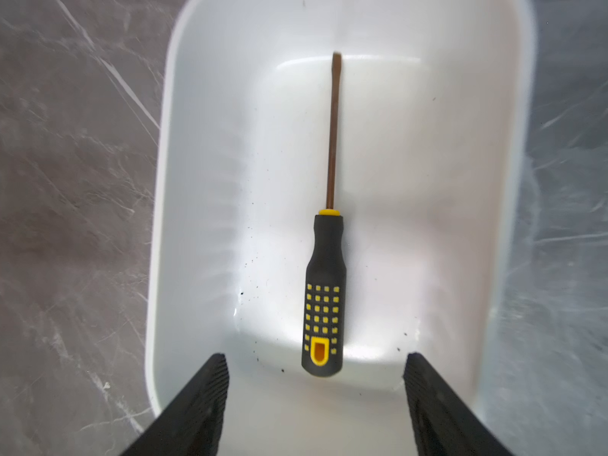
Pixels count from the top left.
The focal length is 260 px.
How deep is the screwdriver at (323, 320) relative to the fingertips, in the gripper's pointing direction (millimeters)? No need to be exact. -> 47
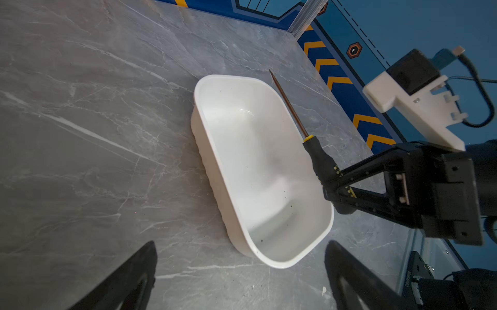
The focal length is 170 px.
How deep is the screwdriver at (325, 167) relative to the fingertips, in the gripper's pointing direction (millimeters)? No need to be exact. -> 119
